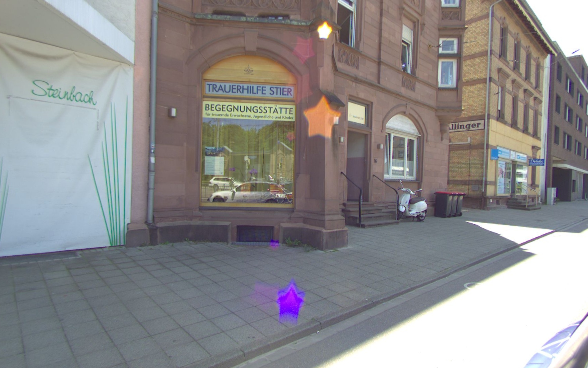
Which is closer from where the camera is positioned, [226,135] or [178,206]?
[178,206]

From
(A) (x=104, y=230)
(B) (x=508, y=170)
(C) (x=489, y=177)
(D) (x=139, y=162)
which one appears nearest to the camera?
(A) (x=104, y=230)

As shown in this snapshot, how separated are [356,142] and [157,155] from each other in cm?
740

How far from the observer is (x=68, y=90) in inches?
213

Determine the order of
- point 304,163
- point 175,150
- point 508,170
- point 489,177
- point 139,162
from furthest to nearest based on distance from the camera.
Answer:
point 508,170
point 489,177
point 304,163
point 175,150
point 139,162

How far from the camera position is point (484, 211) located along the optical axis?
18468 mm

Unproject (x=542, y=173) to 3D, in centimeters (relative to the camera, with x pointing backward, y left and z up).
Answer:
(-2905, -2099, 83)

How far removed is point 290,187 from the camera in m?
7.79

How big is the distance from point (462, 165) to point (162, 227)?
19.7 meters

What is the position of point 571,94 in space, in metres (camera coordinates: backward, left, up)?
(-36.14, -28.96, 8.96)

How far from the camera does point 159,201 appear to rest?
21.4ft

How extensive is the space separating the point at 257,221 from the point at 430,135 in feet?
33.7

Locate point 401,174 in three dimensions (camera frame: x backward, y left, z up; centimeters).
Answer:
(-1351, -431, 36)

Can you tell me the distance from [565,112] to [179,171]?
133 ft

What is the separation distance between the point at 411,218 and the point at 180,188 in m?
9.13

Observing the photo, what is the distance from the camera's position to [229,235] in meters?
6.92

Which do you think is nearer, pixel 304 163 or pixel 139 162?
pixel 139 162

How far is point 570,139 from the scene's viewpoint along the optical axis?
127ft

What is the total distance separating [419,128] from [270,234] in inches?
373

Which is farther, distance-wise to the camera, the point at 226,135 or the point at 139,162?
the point at 226,135

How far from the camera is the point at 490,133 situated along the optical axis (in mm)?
20034

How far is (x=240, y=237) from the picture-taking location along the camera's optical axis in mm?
7185

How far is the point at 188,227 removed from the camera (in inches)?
265
